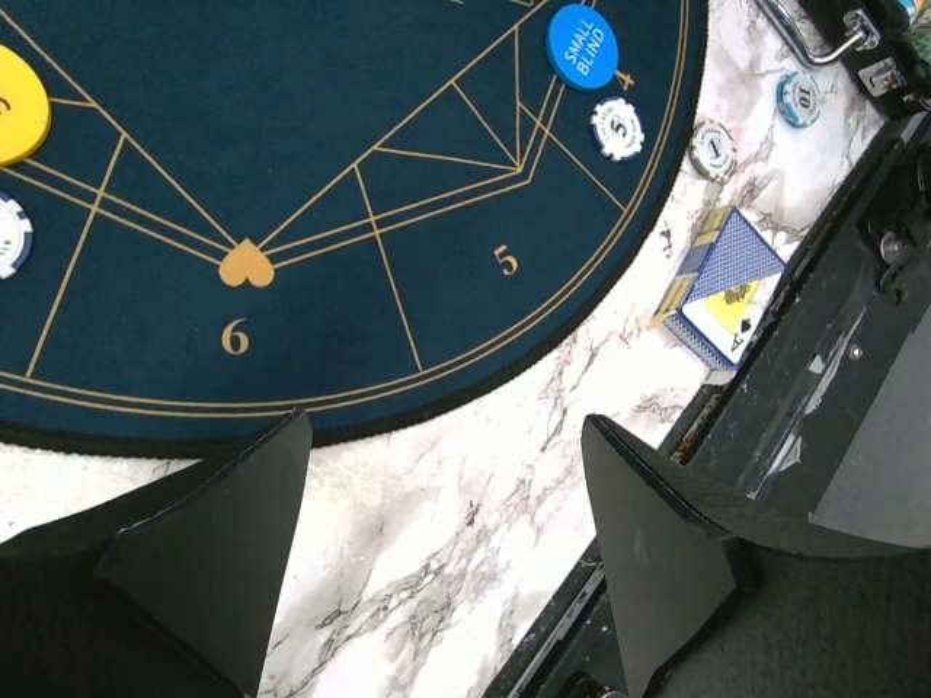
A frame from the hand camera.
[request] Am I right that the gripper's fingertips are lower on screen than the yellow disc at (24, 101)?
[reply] Yes.
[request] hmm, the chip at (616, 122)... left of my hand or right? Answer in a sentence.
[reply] The answer is right.
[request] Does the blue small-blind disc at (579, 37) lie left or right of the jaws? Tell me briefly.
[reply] Right.
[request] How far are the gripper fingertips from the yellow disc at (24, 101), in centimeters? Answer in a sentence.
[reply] It's 22.2 centimetres.
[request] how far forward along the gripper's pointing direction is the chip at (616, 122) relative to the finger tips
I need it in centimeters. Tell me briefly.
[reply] 25.6 centimetres ahead.
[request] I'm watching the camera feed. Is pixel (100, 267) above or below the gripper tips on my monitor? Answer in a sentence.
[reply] Pixel (100, 267) appears above the gripper tips in the photo.
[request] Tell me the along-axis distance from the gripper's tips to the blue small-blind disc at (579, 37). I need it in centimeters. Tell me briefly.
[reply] About 28.1 centimetres along the axis.
